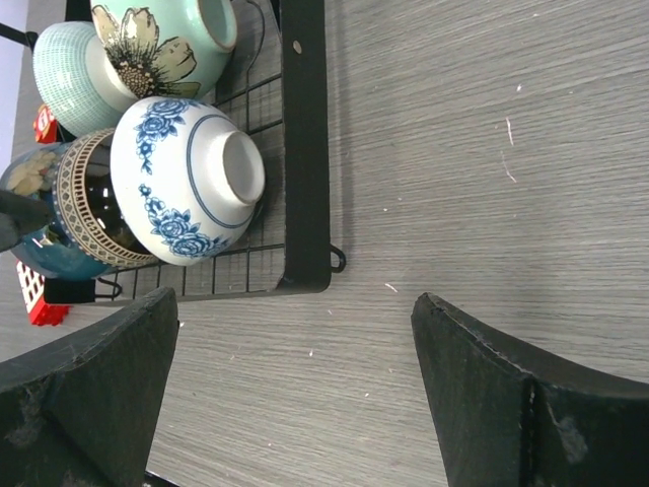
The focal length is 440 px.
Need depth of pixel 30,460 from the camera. Estimated at 6.6 cm.
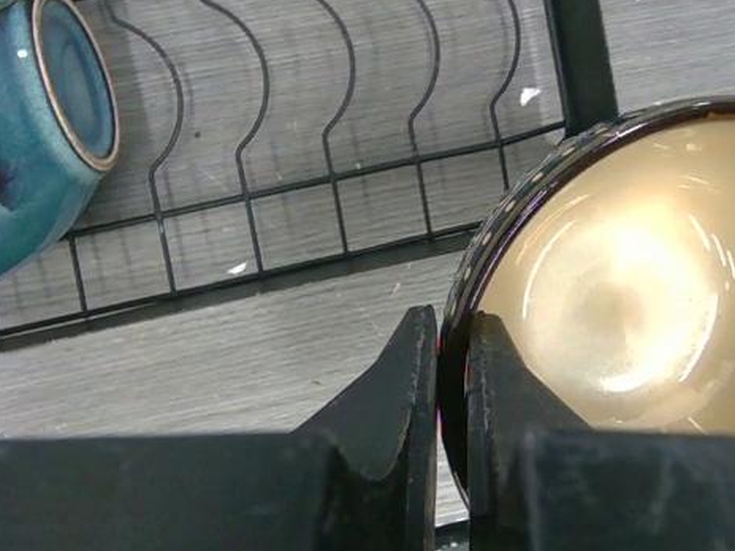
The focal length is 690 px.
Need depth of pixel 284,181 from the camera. Estimated at 30.6 cm.
